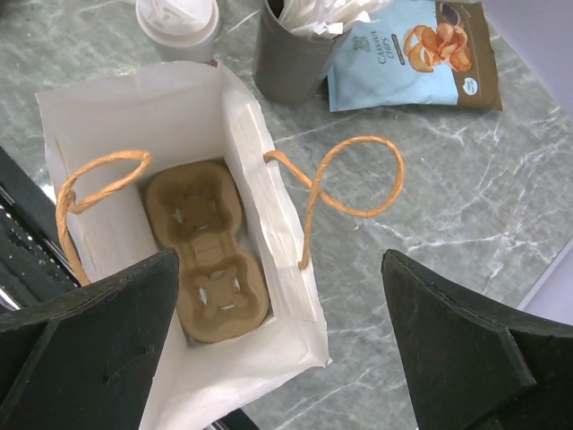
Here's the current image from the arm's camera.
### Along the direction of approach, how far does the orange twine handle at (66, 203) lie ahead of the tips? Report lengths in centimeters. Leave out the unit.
3.2

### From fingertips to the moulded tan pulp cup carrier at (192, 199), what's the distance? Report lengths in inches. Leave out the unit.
12.9

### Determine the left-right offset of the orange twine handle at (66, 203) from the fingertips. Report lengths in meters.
0.107 left

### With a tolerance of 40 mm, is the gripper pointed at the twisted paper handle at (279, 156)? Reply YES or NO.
YES

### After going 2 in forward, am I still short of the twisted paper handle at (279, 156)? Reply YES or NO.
YES

